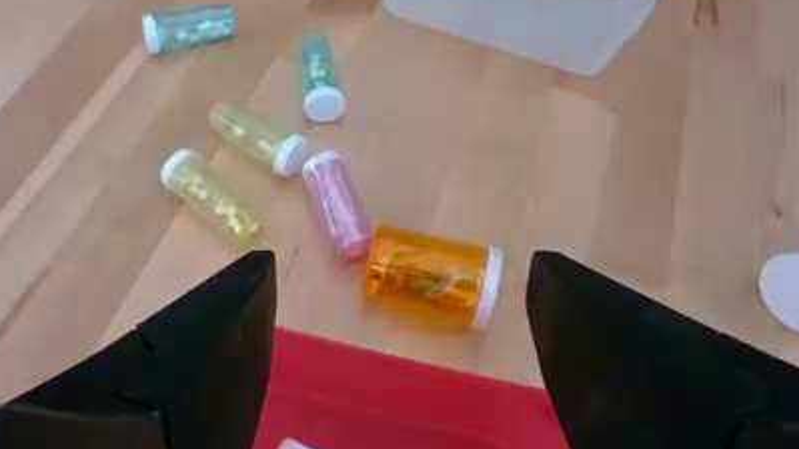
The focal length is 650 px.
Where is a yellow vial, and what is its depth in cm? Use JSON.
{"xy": [279, 149], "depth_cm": 38.6}
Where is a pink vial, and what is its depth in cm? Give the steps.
Pixel: (327, 181)
Endpoints: (316, 154), (357, 256)
Size in the image = sqrt((357 - 316)^2 + (256 - 154)^2) = 110 px
True size: about 6.4 cm
Depth = focal length * true size / size in the image = 650 * 6.4 / 110 = 37.8 cm
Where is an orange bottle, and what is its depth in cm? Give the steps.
Pixel: (429, 273)
Endpoints: (368, 268), (498, 292)
Size in the image = sqrt((498 - 368)^2 + (292 - 268)^2) = 132 px
True size: about 6.7 cm
Depth = focal length * true size / size in the image = 650 * 6.7 / 132 = 33.0 cm
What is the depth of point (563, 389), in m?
0.088
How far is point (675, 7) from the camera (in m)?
0.517
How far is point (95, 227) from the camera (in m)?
0.371
